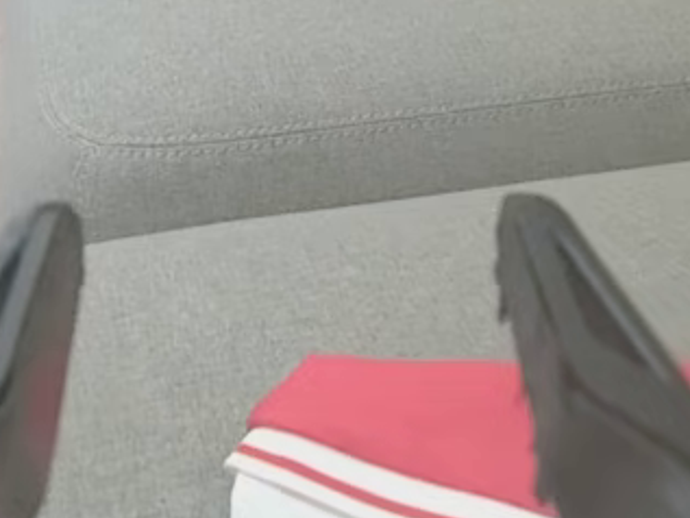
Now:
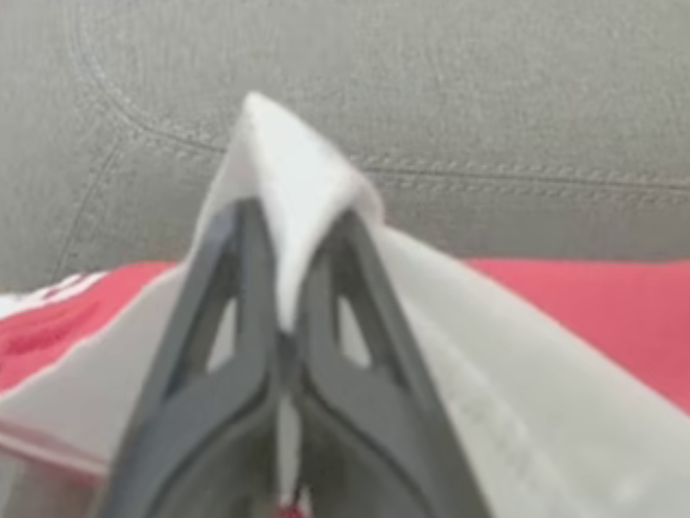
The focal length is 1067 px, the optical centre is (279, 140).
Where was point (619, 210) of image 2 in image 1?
[430, 131]
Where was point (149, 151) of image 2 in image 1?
[104, 157]
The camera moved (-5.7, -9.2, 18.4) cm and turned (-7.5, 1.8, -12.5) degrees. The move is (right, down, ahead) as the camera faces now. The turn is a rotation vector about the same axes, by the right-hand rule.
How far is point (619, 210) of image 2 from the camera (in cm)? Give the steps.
In image 1: (430, 131)
Lens distortion: small
Corrected for the turn = (430, 131) rotated by (7.5, -1.8, 12.5) degrees = (411, 21)
Parallax in x = 411 - 619 = -208 px
Pixels from centre = 411 - 279 = 132 px
Depth = (focal length * move right - pixels from centre * move ahead) / parallax = (1067 * (-5.7) - 132 * 18.4) / (-208) = (-6081.9 - 2428.8) / (-208) = -8510.7 / (-208) = 40.9 cm
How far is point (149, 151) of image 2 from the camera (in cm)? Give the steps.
In image 1: (104, 157)
Lens distortion: small
Corrected for the turn = (104, 157) rotated by (7.5, -1.8, 12.5) degrees = (84, -25)
Parallax in y = -25 - 151 = -176 px
Pixels from centre = -25 - 140 = -165 px
Depth = (focal length * move down - pixels from centre * move ahead) / parallax = (1067 * (-9.2) - (-165) * 18.4) / (-176) = (-9816.4 - (-3036)) / (-176) = -6780.4 / (-176) = 38.5 cm
